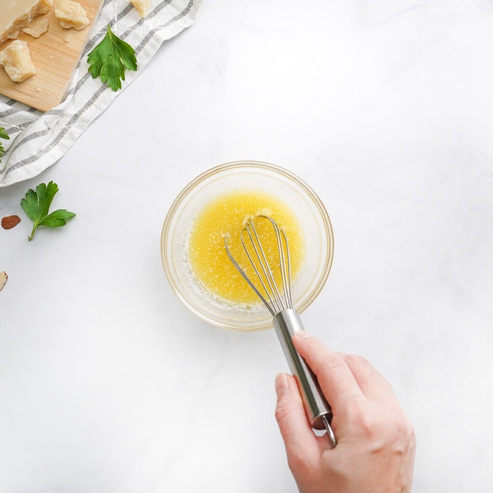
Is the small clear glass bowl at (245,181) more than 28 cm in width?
no
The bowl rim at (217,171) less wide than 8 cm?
no
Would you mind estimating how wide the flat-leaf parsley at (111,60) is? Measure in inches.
1.4 in
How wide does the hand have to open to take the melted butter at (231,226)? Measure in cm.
8.2 cm
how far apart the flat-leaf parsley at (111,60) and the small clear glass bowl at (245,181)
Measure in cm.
13.1 cm
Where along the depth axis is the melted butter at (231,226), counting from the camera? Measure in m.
0.507 m
